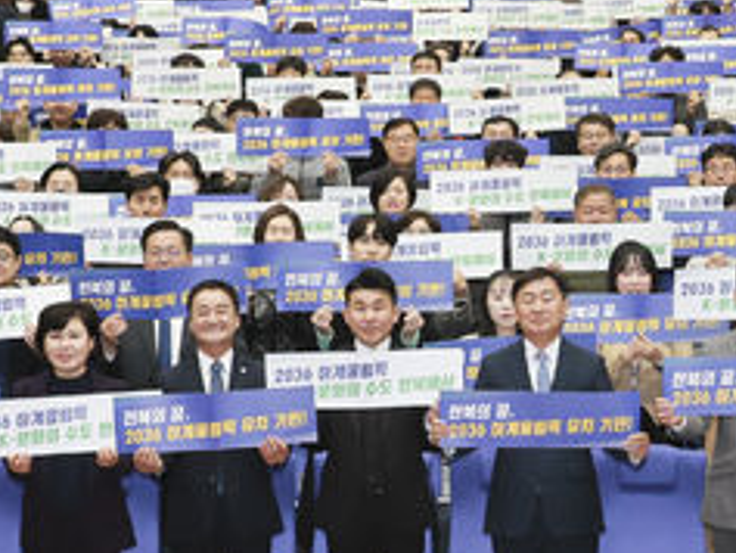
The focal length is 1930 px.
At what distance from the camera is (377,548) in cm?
670

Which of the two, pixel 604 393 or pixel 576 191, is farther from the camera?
pixel 576 191

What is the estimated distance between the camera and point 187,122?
1232 cm

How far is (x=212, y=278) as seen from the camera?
7407 mm

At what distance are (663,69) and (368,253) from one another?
562cm

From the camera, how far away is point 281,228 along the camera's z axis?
8481 millimetres

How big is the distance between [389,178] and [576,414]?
3.87 meters

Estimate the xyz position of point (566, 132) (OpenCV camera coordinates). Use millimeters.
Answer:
(1288, -936, 12501)

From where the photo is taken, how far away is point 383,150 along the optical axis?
39.7 ft

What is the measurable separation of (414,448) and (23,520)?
1.39 metres

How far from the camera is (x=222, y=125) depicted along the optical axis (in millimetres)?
11904

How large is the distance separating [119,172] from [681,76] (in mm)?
4091

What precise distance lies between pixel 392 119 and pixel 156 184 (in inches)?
93.3

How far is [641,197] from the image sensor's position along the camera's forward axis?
9.61 metres

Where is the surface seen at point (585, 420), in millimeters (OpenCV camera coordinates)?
(720, 478, 6369)

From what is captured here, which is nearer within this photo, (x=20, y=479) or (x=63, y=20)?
(x=20, y=479)

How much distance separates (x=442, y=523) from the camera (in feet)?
24.1

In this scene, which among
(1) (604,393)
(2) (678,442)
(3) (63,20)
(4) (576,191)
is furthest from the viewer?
(3) (63,20)

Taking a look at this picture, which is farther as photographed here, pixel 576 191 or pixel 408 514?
pixel 576 191

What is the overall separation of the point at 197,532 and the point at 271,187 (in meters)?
3.55

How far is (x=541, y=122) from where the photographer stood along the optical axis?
11953 millimetres

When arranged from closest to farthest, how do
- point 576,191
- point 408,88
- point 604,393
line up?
point 604,393, point 576,191, point 408,88

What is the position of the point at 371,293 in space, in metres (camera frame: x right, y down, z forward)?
(0.01, 0.06, 6.67)
